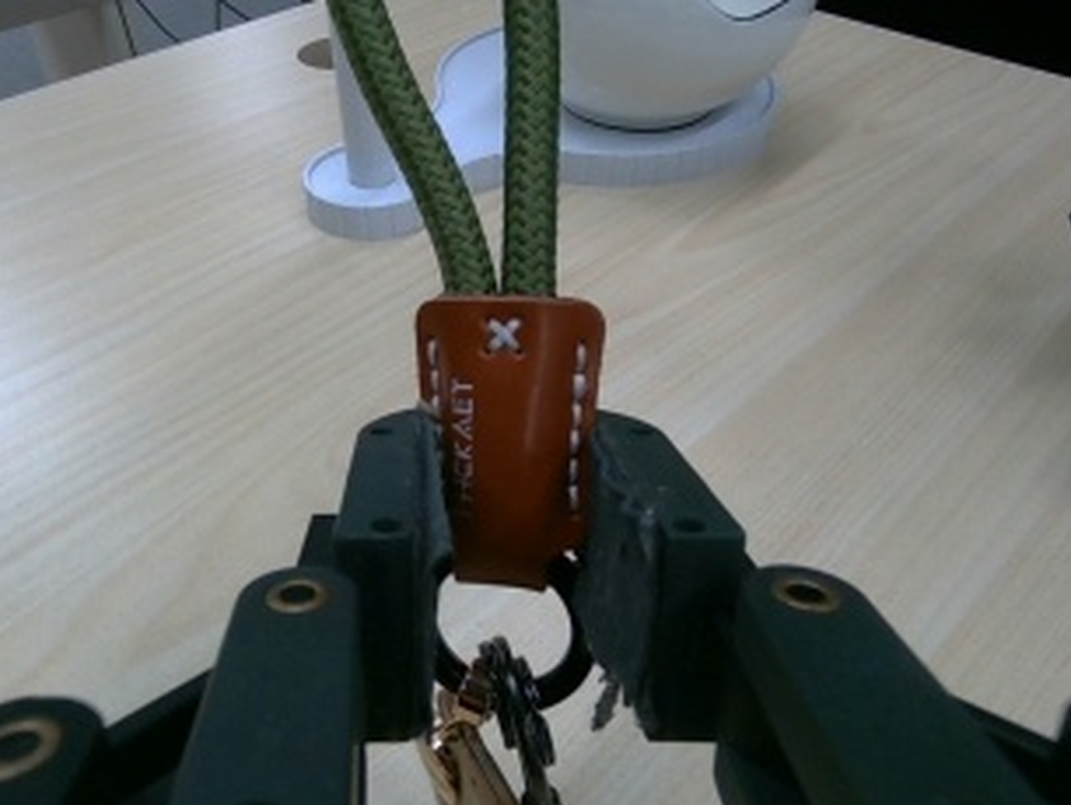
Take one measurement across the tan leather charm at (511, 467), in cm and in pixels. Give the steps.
True size ≈ 3.5 cm
Opposite edges: (511, 299), (511, 582)
Size in pixels = 582 − 299 = 283 px
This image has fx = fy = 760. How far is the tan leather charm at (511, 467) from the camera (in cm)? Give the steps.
Depth = focal length × true size / size in pixels = 760 × 3.5 / 283 = 9.4 cm
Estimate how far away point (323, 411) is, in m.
0.250
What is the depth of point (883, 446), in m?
0.236
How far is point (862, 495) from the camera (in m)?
0.223
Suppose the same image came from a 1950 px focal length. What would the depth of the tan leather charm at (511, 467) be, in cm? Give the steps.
Depth = focal length × true size / size in pixels = 1950 × 3.5 / 283 = 24.1 cm
